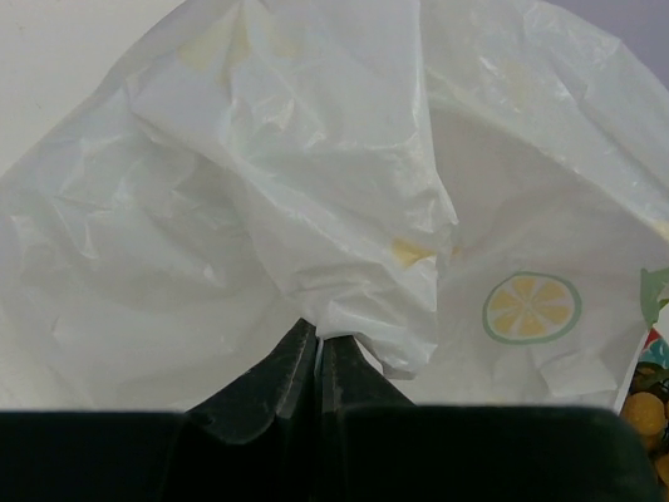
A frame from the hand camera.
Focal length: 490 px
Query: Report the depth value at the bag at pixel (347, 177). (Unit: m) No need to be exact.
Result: About 0.12 meters from the camera.
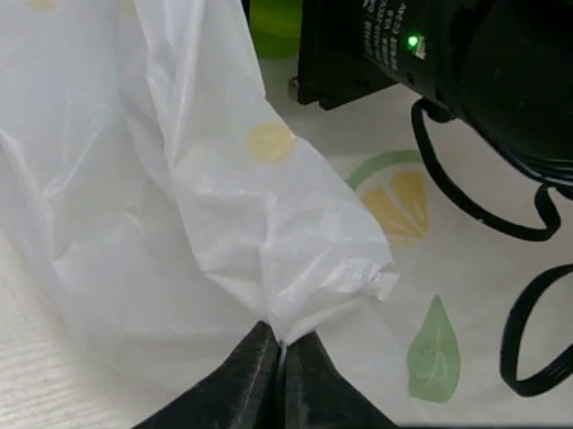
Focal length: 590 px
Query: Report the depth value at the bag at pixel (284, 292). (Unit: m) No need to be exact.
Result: About 0.13 meters from the camera.
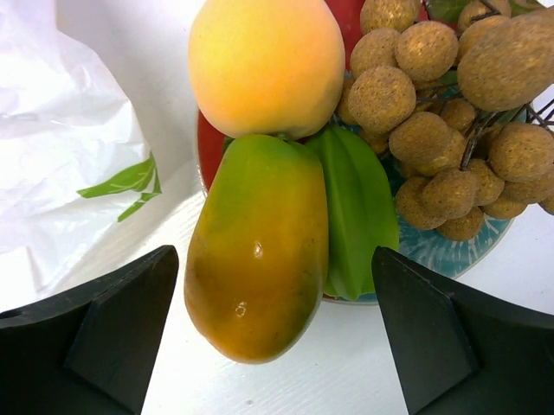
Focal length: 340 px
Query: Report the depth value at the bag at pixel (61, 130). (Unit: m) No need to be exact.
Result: About 0.16 meters from the camera.
